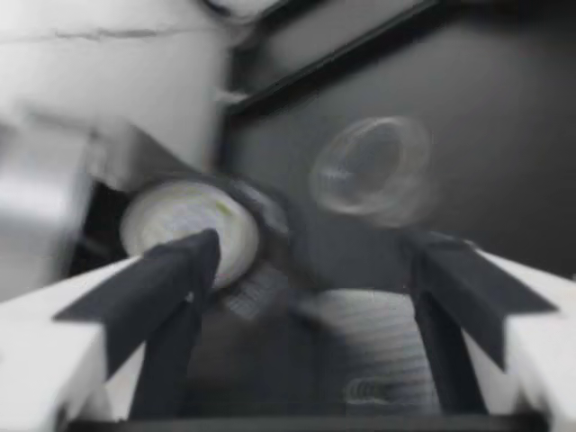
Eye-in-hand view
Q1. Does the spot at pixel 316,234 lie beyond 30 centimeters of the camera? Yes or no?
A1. yes

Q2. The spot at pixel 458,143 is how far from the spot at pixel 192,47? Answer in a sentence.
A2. A string stretched from the spot at pixel 192,47 to the spot at pixel 458,143 would measure 47.3 centimeters.

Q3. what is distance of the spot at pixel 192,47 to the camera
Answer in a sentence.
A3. The spot at pixel 192,47 lies at roughly 83.5 centimeters from the camera.

